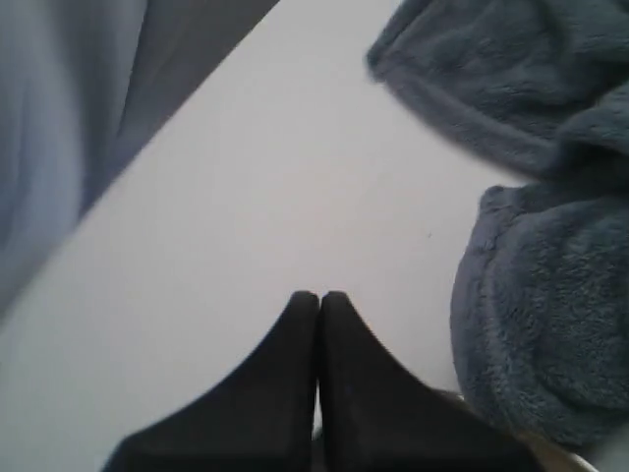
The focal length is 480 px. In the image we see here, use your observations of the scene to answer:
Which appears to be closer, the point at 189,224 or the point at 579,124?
the point at 579,124

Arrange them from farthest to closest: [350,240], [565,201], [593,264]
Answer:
[350,240], [565,201], [593,264]

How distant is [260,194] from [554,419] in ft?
0.967

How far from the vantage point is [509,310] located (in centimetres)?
21.4

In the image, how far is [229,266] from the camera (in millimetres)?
437

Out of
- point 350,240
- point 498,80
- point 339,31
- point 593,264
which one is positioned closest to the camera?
point 593,264

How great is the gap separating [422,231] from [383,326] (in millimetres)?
67

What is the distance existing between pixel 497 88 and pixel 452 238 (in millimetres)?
95

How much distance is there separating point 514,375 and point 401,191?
15.5 centimetres

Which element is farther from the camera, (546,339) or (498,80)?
(498,80)

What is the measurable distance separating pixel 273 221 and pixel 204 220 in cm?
10.1

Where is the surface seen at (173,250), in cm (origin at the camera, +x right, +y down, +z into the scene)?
(-14.6, 3.5, 50.6)

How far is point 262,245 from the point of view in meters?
0.414

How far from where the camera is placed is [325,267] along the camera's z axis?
36.0cm

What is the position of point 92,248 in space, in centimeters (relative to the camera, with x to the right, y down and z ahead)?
(-28.8, 4.1, 63.5)

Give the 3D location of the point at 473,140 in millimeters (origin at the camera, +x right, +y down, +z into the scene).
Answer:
(99, -48, 303)

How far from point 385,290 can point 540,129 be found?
13.4 centimetres

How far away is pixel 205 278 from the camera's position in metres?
0.457

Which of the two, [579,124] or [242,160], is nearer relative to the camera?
[579,124]

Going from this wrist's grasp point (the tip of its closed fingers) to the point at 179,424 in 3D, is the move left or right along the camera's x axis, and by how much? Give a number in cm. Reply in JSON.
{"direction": "left", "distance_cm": 1.8}

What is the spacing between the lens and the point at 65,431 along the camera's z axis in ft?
1.873

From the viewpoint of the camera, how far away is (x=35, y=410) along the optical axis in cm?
62.7

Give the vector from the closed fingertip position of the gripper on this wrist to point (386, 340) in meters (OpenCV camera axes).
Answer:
(0.045, 0.046, 0.190)

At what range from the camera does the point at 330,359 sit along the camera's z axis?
8.7 centimetres

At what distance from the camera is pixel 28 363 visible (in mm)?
666

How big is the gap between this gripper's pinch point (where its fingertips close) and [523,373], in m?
0.121

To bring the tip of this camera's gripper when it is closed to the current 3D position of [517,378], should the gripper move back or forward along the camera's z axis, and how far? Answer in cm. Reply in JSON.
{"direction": "forward", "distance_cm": 8.1}
